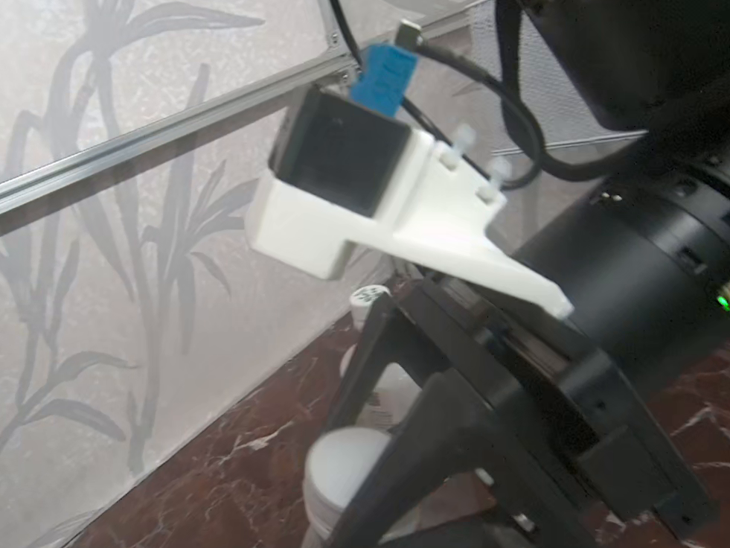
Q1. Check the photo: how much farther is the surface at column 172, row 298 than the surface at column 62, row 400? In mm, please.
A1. 117 mm.

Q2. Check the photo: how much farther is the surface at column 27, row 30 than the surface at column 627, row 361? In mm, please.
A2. 349 mm.

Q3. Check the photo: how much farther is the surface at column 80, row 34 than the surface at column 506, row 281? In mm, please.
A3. 413 mm.

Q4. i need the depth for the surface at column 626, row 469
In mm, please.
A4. 147 mm.

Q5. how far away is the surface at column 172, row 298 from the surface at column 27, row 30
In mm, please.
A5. 370 mm.

